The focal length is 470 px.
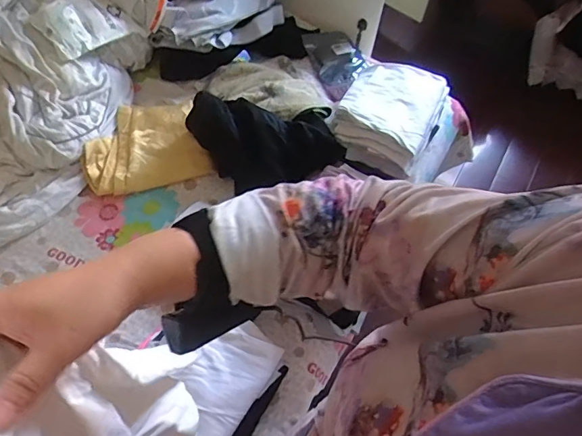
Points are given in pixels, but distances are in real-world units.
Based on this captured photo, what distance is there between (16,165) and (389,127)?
83.3 cm

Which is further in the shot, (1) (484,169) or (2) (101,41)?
(1) (484,169)

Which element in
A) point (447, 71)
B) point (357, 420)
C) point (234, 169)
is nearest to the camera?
point (357, 420)

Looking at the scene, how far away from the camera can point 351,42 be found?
134.7cm

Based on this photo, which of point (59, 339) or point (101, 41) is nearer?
point (59, 339)

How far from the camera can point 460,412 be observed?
0.758 ft

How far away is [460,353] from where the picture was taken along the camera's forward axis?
0.858ft

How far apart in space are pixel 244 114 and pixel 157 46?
34.3 centimetres

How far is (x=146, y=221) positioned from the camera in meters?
1.045

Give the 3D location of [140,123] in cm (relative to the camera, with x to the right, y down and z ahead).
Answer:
(-37.0, -23.3, 114.3)

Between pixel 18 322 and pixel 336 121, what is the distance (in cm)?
90.3

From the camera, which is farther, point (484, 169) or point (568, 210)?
point (484, 169)

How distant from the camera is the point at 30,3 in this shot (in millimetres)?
1069

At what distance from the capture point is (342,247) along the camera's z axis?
1.182ft

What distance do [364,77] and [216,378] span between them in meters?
0.821

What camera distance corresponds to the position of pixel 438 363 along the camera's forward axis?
0.896 ft

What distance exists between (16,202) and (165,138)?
0.356 m

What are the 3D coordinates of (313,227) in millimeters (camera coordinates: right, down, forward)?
(17, 7, 355)

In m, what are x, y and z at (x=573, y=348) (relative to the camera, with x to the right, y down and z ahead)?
(0.132, 0.061, 0.217)

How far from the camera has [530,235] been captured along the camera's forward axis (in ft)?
0.861

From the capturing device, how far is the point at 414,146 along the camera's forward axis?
3.502ft

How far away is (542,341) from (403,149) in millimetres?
864

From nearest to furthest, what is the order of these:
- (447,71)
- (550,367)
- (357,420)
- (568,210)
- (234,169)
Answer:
1. (550,367)
2. (568,210)
3. (357,420)
4. (234,169)
5. (447,71)
